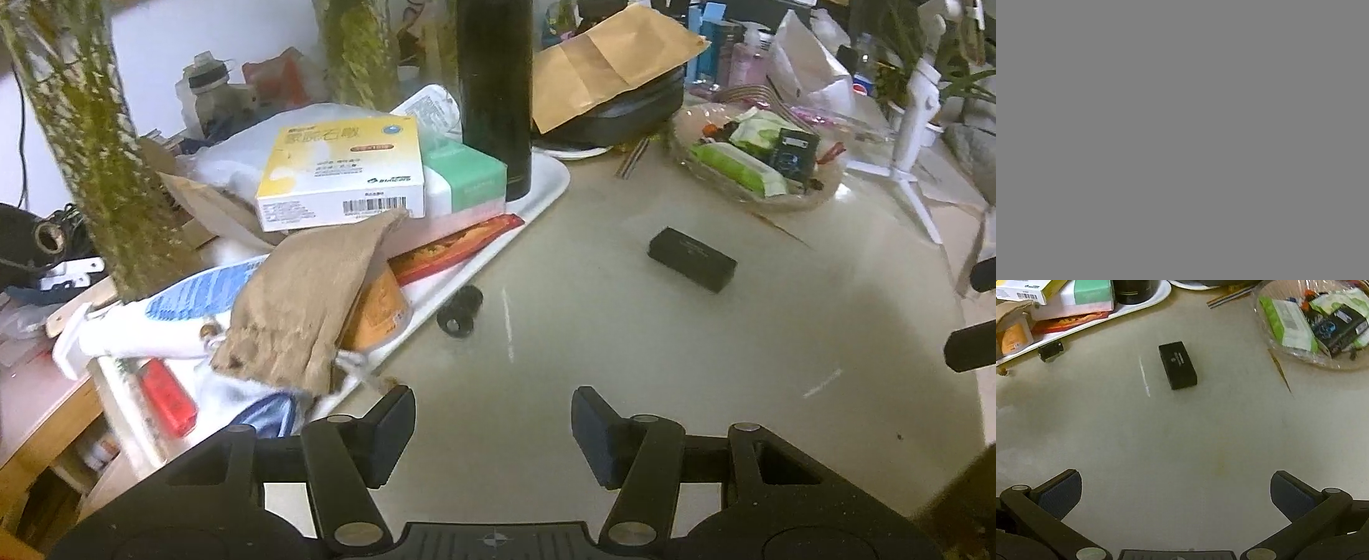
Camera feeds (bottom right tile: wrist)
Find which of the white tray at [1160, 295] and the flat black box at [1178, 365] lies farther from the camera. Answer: Farther: the white tray
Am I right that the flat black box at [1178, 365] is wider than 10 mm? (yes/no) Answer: Yes
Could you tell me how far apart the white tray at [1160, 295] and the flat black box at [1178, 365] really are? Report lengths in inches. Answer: Around 7.0 in, point to point.
